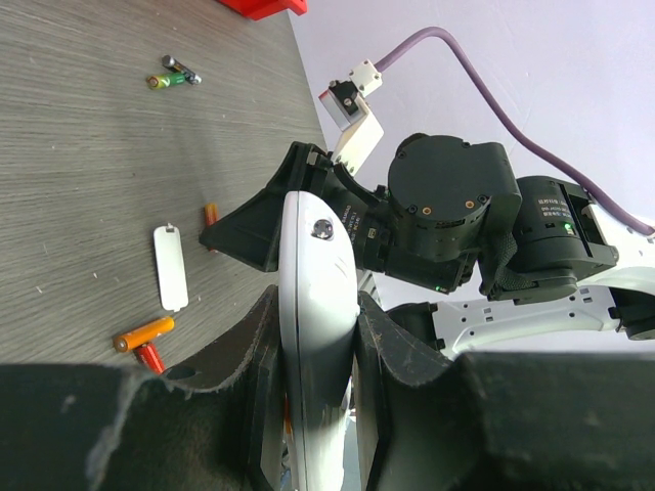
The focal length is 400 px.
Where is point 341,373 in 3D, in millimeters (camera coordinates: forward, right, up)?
(106, 3, -33)

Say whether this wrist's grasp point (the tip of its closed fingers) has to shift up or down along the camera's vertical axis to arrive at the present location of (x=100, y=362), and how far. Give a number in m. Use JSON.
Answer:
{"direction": "down", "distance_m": 0.047}

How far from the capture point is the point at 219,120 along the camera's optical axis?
41.6cm

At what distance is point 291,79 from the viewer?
0.67 metres

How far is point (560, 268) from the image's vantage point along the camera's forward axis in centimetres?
25.4

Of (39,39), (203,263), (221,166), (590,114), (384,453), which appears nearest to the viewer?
(384,453)

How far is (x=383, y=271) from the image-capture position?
291 mm

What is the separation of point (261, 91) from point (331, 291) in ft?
1.64

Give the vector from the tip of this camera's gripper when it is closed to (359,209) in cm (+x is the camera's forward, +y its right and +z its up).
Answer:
(14.1, 2.6, 4.6)

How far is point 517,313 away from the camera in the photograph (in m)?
0.46

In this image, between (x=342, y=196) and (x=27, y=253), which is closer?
(x=27, y=253)

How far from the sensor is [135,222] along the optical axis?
0.905 feet

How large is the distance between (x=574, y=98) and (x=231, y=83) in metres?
0.58

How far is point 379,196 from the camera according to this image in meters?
0.30

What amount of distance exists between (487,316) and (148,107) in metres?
0.41

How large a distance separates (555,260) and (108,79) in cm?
32.5

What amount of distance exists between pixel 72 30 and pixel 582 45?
745 mm

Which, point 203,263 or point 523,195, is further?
point 203,263

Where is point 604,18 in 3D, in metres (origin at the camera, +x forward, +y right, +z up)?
(0.650, 0.451, 0.374)

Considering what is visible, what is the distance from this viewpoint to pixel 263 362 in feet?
0.27

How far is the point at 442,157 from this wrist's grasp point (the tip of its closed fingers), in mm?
115

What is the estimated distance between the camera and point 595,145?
69.3 centimetres

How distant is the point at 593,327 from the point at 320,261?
0.44 meters

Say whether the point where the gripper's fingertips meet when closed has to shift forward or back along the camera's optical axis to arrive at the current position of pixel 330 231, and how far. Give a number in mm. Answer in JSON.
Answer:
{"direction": "back", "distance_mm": 41}

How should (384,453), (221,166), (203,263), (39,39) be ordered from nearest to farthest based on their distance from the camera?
(384,453) < (39,39) < (203,263) < (221,166)

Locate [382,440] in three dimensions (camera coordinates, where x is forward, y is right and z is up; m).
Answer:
(0.066, 0.009, -0.032)

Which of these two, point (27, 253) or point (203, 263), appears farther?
point (203, 263)
